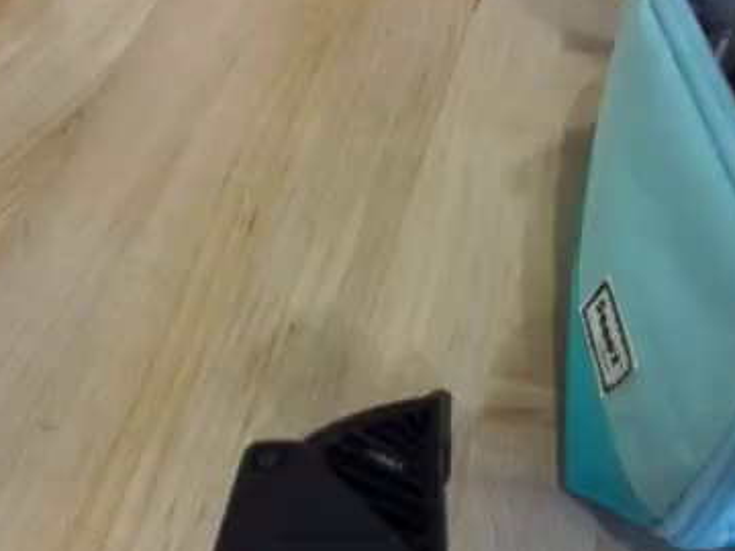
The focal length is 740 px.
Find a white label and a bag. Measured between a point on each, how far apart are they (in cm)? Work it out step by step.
White label: at (605, 331), depth ≈ 23.3 cm
Bag: at (723, 262), depth ≈ 19.3 cm
Offset across the image ≈ 2.9 cm
Depth offset = 23.3 - 19.3 = 4.0 cm
Straight-line distance = sqrt(offset across the image^2 + depth offset^2) = sqrt(2.9^2 + 4.0^2) = 4.9 cm
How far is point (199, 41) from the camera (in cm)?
32.7
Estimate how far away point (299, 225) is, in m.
0.286
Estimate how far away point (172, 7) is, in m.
0.335
